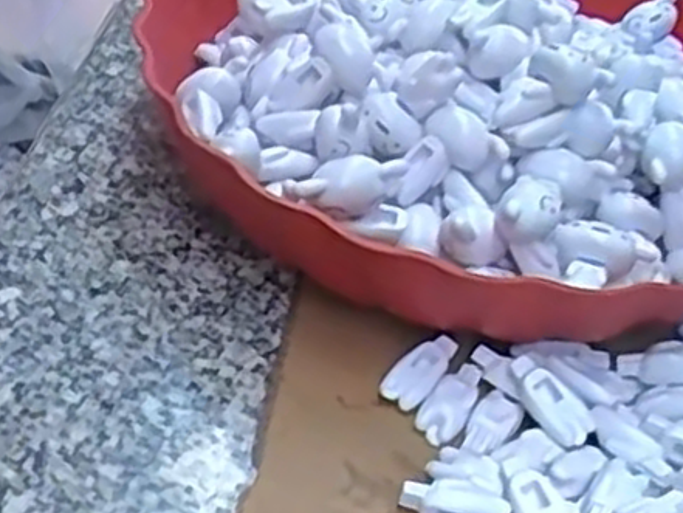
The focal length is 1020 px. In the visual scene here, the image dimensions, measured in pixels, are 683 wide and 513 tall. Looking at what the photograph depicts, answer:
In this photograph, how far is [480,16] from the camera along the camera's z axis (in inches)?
13.75

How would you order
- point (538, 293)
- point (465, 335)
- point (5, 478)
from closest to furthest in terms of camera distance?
point (5, 478) → point (538, 293) → point (465, 335)

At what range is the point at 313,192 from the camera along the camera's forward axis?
1.015ft

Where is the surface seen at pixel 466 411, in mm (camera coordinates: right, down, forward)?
(36, 45, 301)

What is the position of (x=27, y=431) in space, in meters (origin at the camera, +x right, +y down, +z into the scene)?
(-0.088, 0.049, 0.275)

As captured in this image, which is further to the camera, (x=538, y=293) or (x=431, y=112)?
(x=431, y=112)

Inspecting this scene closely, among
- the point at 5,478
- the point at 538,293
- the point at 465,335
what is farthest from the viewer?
the point at 465,335

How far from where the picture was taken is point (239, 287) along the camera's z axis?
0.336 meters

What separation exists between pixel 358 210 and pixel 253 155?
38mm

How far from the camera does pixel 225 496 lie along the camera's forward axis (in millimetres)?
274

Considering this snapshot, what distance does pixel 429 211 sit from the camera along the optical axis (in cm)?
32.8

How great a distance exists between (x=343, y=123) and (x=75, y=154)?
112mm

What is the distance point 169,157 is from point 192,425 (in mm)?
123

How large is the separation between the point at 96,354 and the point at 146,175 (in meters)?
0.090

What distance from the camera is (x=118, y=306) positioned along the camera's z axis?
12.53 inches

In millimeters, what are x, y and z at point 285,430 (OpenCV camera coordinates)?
(-16, 50, 294)

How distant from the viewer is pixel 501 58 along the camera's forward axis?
34.1 centimetres

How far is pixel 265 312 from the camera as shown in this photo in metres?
0.328

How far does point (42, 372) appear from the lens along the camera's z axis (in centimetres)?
29.1

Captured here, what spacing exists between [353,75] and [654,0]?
0.566 feet

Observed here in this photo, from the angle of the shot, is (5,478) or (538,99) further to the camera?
(538,99)

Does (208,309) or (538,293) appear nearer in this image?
(538,293)

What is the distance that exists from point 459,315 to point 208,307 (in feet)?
0.262
